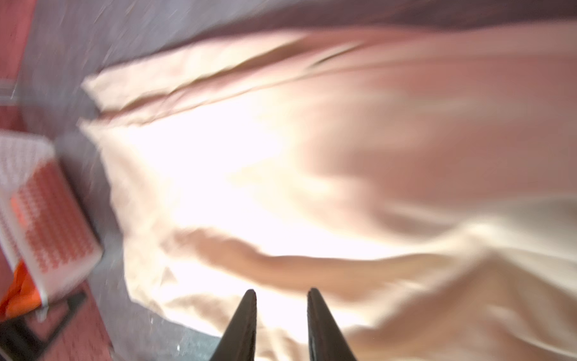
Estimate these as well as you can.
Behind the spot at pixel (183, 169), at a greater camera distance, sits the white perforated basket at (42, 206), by 180 mm.
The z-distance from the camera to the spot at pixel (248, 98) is 141 mm.
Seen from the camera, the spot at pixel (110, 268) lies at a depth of 446 mm.
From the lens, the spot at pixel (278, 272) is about 148 mm away.
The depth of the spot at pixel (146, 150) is 235 mm.
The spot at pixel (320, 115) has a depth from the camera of 122 mm.
